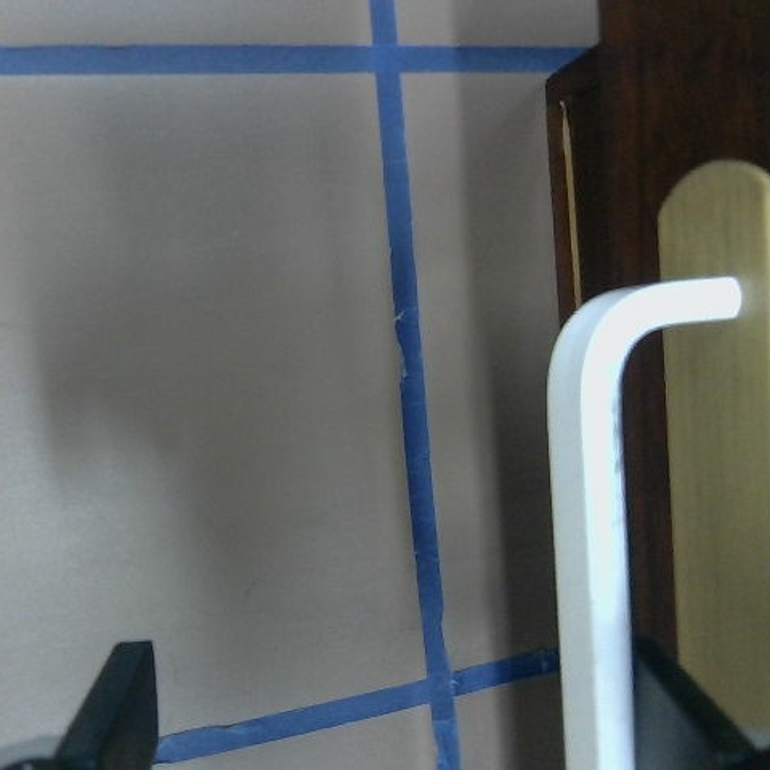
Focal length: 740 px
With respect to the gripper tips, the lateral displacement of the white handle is 4cm right.
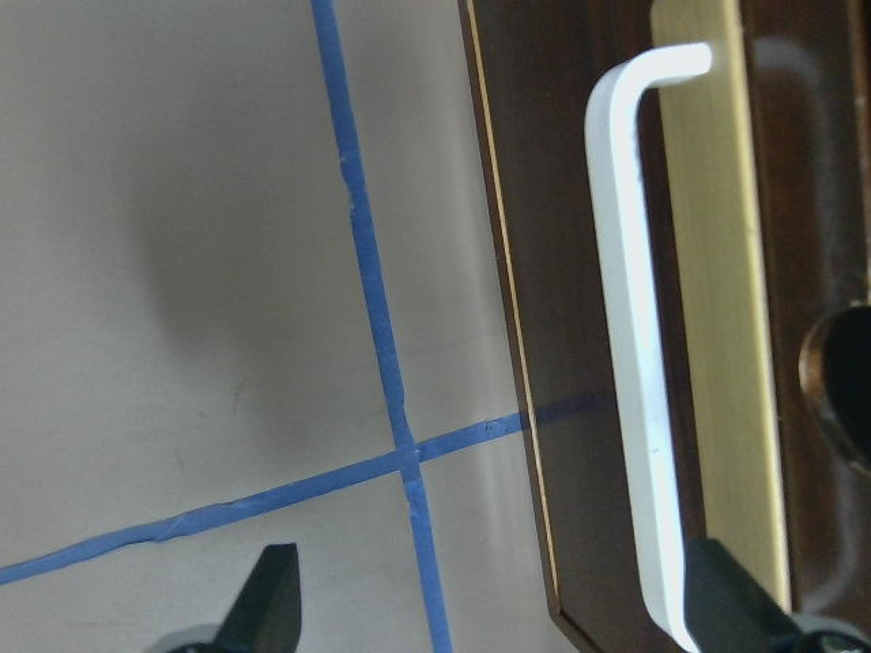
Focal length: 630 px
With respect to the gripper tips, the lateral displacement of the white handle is 3cm right.
